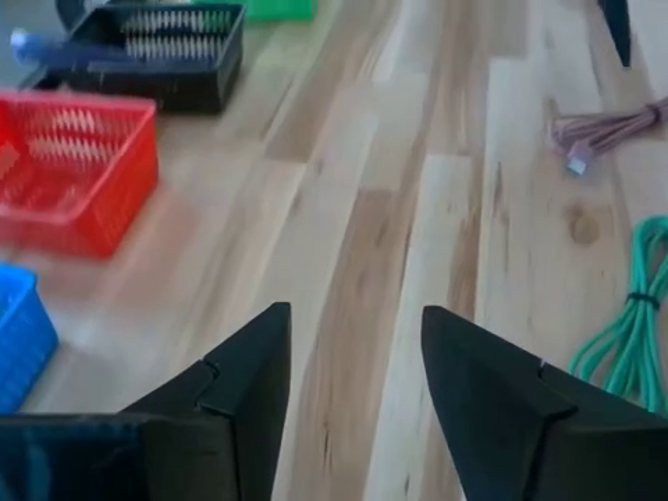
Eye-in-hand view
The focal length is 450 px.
Query: In this image, how far are the gripper's fingertips from the red basket @ [31, 174]?
A. 670 mm
B. 368 mm
Result: B.
Query: Give the up/down error between the gripper's forward axis and the black basket @ [183, 39], measured in the wrist camera view.
A. down by 104 mm
B. up by 104 mm
Result: B.
Query: Robot, how far forward along the approach axis is the black basket @ [183, 39] from your fingertips?
A. 389 mm
B. 255 mm
C. 167 mm
D. 595 mm
Result: A.
Query: Work out how far left or right the black basket @ [183, 39] is from the claw.
A. left by 144 mm
B. right by 144 mm
Result: A.
